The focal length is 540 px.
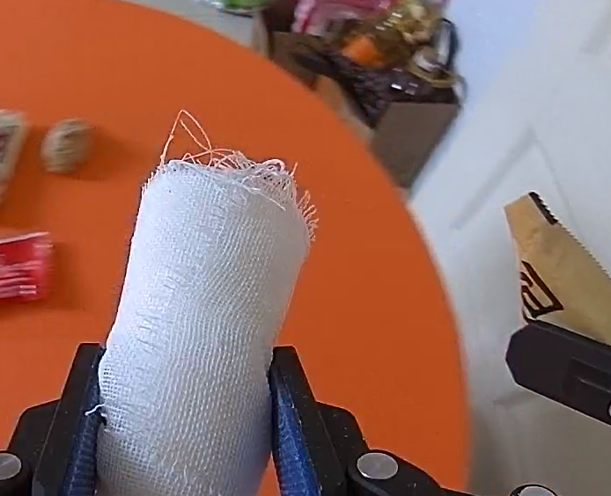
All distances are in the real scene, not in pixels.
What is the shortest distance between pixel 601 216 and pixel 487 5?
1.841ft

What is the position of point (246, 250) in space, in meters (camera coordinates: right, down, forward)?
(-0.012, 0.000, 0.116)

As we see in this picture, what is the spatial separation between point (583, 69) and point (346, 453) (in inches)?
29.76

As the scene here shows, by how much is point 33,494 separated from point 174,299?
0.167ft

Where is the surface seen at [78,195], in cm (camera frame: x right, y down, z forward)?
(-13.6, -3.1, 32.1)

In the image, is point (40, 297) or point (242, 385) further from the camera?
point (40, 297)

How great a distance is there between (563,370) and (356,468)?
0.411 ft

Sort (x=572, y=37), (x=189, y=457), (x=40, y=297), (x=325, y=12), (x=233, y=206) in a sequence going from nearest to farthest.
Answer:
(x=189, y=457)
(x=233, y=206)
(x=40, y=297)
(x=572, y=37)
(x=325, y=12)

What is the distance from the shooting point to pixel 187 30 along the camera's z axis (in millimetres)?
420

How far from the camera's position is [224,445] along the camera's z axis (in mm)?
96

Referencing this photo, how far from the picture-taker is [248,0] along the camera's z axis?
1561 millimetres

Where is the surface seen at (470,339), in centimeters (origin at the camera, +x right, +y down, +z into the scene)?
(30.8, 16.6, 100.1)

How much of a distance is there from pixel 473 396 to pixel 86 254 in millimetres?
846

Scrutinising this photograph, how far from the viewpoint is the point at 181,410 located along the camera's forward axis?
0.311ft

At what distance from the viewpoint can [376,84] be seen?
1.181 metres

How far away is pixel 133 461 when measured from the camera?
0.090 meters

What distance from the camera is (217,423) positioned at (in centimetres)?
9.7

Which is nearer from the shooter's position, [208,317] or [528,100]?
[208,317]

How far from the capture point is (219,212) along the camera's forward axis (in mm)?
115

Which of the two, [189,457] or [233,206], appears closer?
[189,457]

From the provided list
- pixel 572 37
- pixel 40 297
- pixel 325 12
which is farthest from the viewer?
pixel 325 12

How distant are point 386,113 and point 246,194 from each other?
1134 mm

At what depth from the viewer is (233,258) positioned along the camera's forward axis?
114mm
